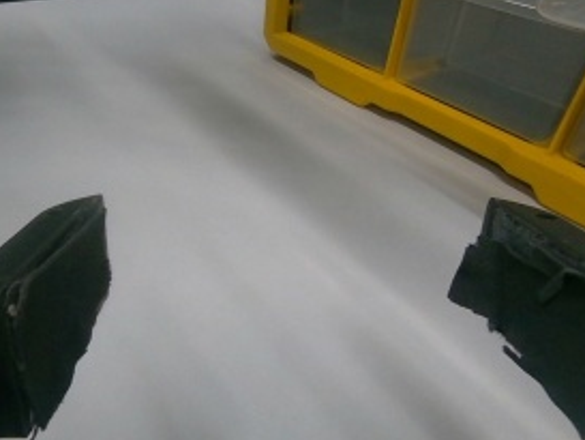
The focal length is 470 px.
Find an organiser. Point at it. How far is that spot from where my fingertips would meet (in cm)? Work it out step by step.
Where the fingertips would meet: at (280, 224), depth ≈ 11.2 cm
Organiser: at (491, 61), depth ≈ 27.8 cm
Ahead = object depth - fingertip depth = 27.8 - 11.2 = 16.6 cm
Right of the fingertips ≈ 14.1 cm
Down from the fingertips ≈ -8.8 cm
Distance = sqrt(ahead^2 + right^2 + down^2) = sqrt(16.6^2 + 14.1^2 + (-8.8)^2) = 23.5 cm
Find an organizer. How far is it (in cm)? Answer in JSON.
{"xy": [519, 84], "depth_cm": 27.0}
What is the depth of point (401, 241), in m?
0.238
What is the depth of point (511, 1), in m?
0.245
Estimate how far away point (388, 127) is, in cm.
33.4
